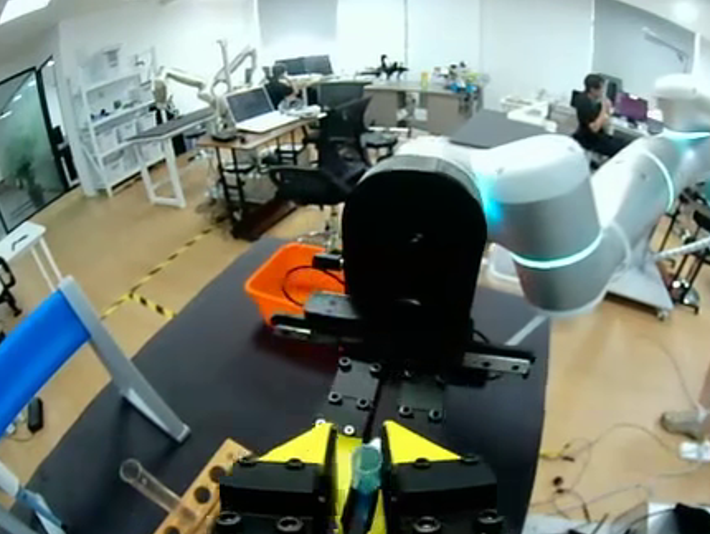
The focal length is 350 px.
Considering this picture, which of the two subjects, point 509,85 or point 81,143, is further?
point 509,85

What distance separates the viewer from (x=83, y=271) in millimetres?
2216

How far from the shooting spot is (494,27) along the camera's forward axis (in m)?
3.61

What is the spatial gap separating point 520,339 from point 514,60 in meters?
4.69

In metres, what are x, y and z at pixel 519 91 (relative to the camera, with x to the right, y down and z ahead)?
(2.198, -2.416, 3.965)

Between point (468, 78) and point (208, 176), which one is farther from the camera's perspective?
point (208, 176)

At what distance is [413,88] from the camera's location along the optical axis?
3439 millimetres

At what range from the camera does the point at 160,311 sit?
1.81m

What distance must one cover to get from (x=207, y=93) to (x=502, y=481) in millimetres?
2890

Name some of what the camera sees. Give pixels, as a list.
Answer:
- teal pipette (367,473)

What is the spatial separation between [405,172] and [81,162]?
5080 millimetres

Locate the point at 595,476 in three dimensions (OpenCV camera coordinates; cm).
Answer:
(92.9, 78.1, 92.9)

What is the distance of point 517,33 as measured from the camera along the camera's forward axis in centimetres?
352.6

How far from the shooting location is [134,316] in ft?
5.86

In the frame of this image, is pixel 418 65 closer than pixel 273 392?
No

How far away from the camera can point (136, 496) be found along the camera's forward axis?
34.0 cm

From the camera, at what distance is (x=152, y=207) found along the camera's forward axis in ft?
10.03

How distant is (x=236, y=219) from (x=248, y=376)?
2143 millimetres
